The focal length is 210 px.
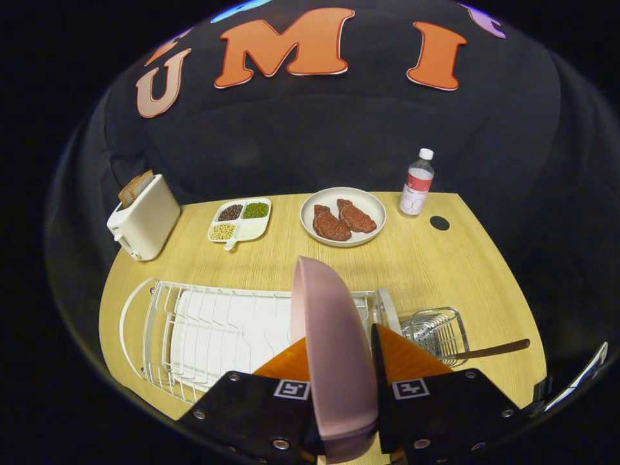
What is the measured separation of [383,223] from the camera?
410 mm

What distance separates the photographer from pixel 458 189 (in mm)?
558

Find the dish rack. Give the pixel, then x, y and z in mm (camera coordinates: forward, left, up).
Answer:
(216, 329), at (290, 163, -176)

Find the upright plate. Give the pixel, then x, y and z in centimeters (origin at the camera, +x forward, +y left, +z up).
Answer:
[332, 349], at (7.7, -0.7, -5.6)

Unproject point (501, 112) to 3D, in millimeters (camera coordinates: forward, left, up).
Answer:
(307, -507, 417)

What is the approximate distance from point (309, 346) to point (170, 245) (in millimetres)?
528

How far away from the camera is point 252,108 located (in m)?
0.43

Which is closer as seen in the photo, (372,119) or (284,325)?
(284,325)

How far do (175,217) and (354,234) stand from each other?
49.0 centimetres

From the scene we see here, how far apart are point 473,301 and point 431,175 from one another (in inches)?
11.86

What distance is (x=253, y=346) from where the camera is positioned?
0.878ft

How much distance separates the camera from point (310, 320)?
0.09 meters

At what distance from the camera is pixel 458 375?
50mm

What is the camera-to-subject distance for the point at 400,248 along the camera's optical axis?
388 mm

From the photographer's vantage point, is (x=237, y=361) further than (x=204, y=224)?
No

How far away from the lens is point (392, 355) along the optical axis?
8.7cm

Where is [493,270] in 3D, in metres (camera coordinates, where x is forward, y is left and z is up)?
(0.304, -0.369, -0.089)

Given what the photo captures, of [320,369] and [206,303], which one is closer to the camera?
[320,369]

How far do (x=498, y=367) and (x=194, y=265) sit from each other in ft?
2.04
